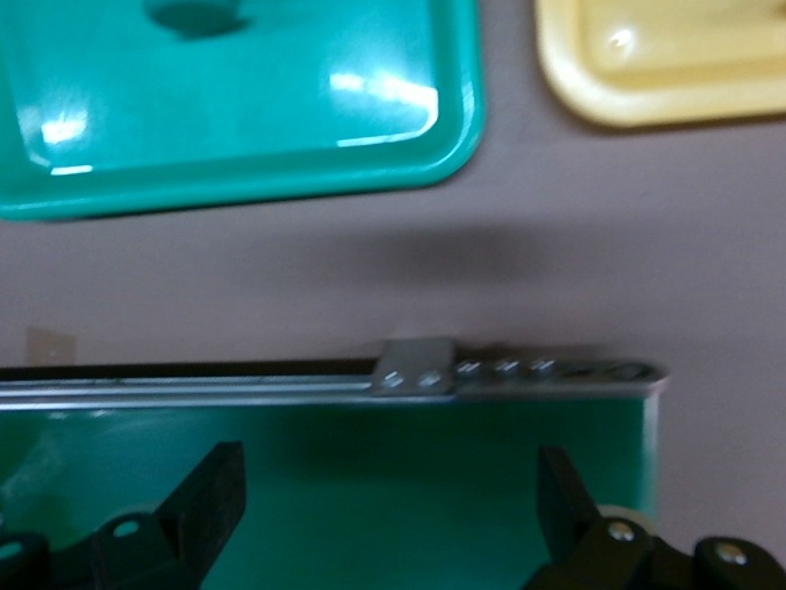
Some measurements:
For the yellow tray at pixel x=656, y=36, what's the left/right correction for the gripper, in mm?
Right by 112 millimetres.
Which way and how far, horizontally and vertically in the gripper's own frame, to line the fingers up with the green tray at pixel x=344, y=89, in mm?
Left by 29 millimetres, up by 136 millimetres.
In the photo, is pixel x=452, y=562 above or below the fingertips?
Below.
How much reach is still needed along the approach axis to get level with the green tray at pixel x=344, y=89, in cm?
Approximately 9.7 centimetres.
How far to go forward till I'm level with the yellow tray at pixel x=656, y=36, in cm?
Approximately 8.1 centimetres.
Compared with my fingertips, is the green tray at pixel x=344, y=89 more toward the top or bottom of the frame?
Top.
